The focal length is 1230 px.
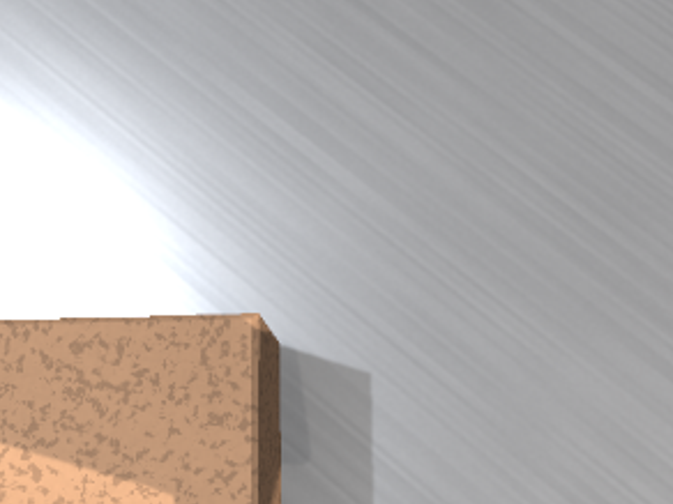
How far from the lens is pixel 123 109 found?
17.6 centimetres

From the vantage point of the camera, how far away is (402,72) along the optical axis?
174mm

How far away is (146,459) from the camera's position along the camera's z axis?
0.140m

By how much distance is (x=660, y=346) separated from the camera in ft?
0.534

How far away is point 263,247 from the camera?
170 mm
